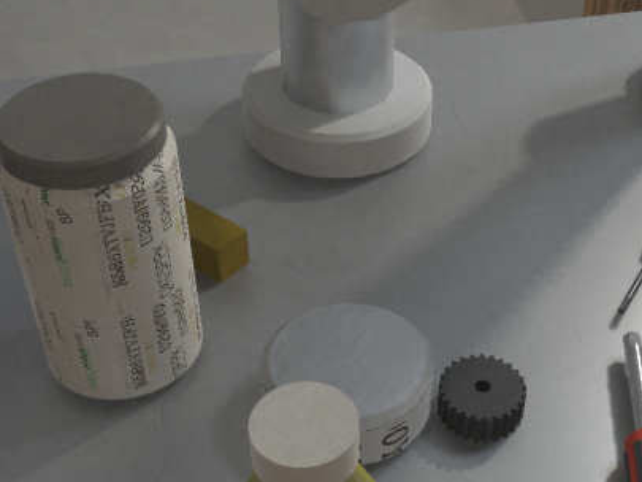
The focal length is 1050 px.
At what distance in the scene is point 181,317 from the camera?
530mm

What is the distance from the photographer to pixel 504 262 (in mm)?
618

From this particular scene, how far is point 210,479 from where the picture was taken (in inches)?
19.94

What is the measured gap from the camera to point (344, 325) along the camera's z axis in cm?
53.3

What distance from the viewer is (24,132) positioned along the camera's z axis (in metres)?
0.47

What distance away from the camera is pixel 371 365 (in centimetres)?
51.1

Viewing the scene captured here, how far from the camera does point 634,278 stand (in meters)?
0.60

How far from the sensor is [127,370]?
526mm

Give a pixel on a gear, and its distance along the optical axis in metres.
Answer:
(481, 398), 0.515 metres

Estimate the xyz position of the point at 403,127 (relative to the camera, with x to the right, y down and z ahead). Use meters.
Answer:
(0.053, -0.073, 0.671)
